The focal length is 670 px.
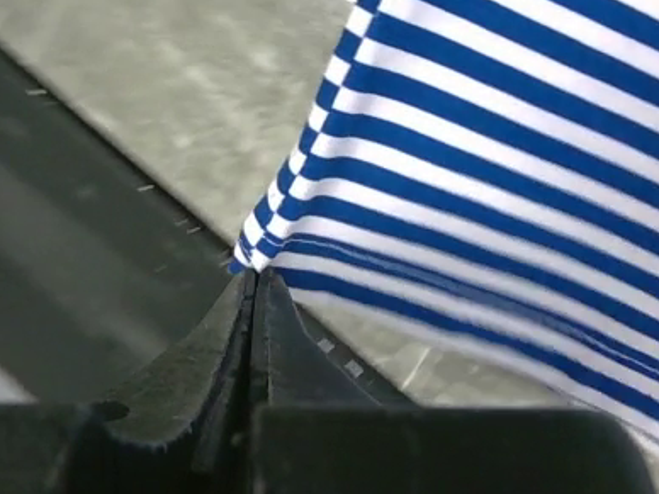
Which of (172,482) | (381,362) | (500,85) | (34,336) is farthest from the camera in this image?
(34,336)

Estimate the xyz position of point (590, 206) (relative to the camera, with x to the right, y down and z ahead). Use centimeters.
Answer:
(6.0, -1.0, 15.9)

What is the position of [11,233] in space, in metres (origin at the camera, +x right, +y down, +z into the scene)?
(-0.114, -0.005, 0.231)

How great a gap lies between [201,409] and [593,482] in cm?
5.1

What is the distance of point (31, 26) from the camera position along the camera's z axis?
195 millimetres

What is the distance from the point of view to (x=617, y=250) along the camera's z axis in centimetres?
16.2

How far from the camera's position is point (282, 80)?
174 millimetres

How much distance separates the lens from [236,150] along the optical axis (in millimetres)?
189

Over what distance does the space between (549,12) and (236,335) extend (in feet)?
0.314

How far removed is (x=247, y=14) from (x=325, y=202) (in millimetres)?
54

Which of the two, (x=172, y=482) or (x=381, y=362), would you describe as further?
(x=381, y=362)

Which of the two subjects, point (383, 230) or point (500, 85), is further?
point (383, 230)

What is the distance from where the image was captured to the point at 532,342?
0.182 meters

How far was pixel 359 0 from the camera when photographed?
0.511ft

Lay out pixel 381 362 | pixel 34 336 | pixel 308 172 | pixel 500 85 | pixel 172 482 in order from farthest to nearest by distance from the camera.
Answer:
pixel 34 336 → pixel 381 362 → pixel 308 172 → pixel 500 85 → pixel 172 482

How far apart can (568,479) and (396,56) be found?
5.36 inches

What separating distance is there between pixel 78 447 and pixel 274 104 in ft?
0.491

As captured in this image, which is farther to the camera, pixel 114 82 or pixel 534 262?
pixel 114 82

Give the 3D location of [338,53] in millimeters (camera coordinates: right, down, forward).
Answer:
(2, -48, 163)

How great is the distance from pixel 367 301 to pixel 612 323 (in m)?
0.063

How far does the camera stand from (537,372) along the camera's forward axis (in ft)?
0.609

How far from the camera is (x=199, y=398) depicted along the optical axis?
80mm

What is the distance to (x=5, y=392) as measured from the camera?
271 mm
